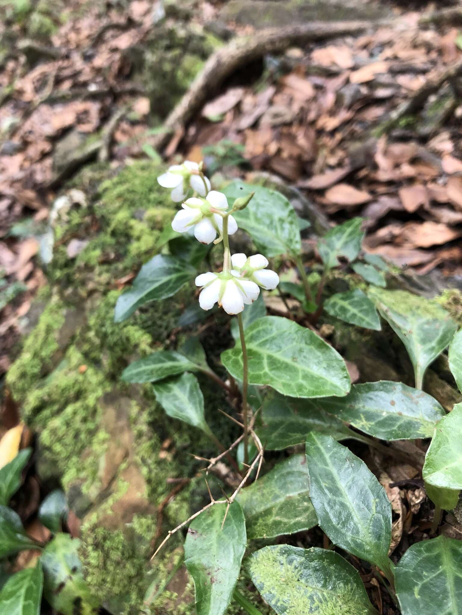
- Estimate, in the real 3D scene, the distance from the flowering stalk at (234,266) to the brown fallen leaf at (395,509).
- Measured in 3D, the distance from the flowering stalk at (234,266) to the brown fallen leaf at (395,509) is 9cm.
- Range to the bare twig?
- The bare twig is at a depth of 12cm.
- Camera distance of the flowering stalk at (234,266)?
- Relative to the camera, the flowering stalk at (234,266) sits at a depth of 11cm.
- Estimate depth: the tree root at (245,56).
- From the lens, the tree root at (245,56) is about 36cm away.
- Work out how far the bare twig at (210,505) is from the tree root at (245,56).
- The 3D distance between the bare twig at (210,505) and the tree root at (245,56) comes to 35cm.
